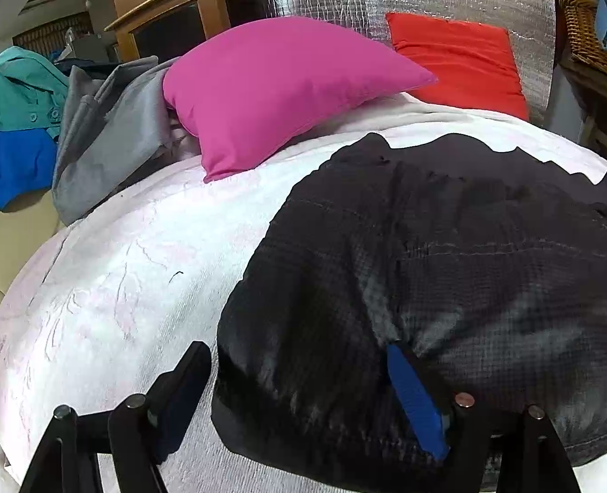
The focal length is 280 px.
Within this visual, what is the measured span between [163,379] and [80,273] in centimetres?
31.0

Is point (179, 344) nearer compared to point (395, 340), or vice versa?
point (395, 340)

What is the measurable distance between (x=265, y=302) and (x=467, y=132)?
45.8 cm

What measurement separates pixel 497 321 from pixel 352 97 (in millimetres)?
354

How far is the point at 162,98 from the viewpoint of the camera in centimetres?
40.4

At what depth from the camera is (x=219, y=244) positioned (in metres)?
0.245

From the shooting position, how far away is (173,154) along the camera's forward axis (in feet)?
1.467

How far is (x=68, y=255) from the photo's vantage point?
0.311 metres

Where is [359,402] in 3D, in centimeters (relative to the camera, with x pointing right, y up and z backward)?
(2.2, -6.0, -9.3)

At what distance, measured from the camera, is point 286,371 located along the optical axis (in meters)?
0.102

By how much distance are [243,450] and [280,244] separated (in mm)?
105

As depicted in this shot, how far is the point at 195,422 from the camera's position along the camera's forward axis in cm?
13.2

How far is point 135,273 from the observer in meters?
0.240

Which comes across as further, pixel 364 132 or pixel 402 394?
pixel 364 132

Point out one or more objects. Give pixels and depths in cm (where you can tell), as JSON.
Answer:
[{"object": "red pillow", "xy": [459, 62], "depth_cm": 54.7}, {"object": "large dark quilted garment", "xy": [454, 256], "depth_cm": 13.5}, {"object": "white blanket", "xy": [139, 278], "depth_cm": 23.4}, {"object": "wicker basket", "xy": [588, 32]}, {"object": "pink pillow", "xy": [278, 84], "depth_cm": 32.6}]

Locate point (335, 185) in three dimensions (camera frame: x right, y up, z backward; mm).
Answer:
(23, 44, -191)

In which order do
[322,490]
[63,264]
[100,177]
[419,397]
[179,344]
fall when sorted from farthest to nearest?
[100,177] > [63,264] > [179,344] > [322,490] > [419,397]

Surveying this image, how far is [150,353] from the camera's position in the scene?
0.171 meters
